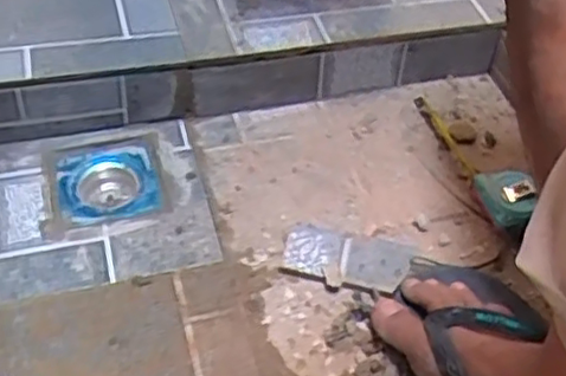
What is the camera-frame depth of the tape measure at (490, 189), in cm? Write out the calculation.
Edge pixels: (421, 96), (510, 236)
Real span across the view: about 18.2 cm
Apparent span = sqrt((510 - 421)^2 + (236 - 96)^2) = 166 px
Focal length: about 750 px
Distance = focal length * real span / apparent span = 750 * 18.2 / 166 = 82.2 cm
